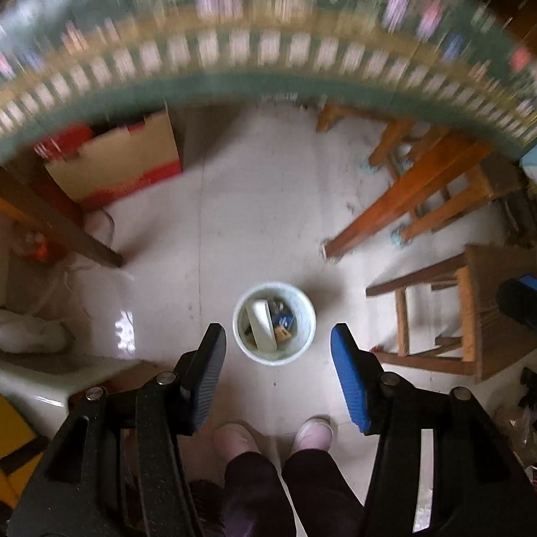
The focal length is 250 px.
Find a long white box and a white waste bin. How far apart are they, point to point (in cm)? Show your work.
Long white box: at (262, 326), depth ≈ 60.3 cm
White waste bin: at (239, 335), depth ≈ 52.3 cm
Gap across the image ≈ 4.4 cm
Depth gap = 60.3 - 52.3 = 8.0 cm
Distance = √(gap across the image² + depth gap²) = √(4.4² + 8.0²) = 9.1 cm
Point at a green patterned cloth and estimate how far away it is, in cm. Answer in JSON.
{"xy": [279, 62], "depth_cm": 11.6}
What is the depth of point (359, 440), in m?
0.662
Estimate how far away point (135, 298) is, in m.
0.658
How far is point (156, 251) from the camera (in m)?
0.699
